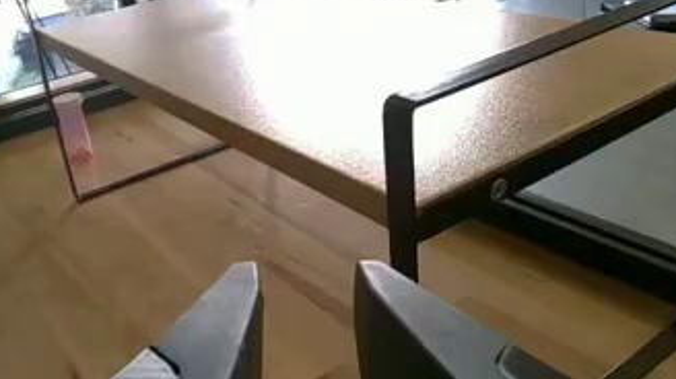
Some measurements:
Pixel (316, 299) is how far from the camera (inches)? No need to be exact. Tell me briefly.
Looking through the camera, pixel (316, 299) is about 16in away.
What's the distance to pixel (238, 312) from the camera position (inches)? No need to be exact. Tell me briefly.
Looking through the camera, pixel (238, 312) is about 3in away.
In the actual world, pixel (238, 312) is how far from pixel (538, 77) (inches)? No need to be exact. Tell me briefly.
The direct distance between pixel (238, 312) and pixel (538, 77) works out to 9in.
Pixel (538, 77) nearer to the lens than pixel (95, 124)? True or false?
true
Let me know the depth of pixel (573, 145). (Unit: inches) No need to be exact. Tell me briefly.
In camera coordinates, pixel (573, 145) has a depth of 9in.
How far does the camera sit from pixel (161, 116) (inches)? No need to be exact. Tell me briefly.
Seen from the camera, pixel (161, 116) lies at a depth of 29in.
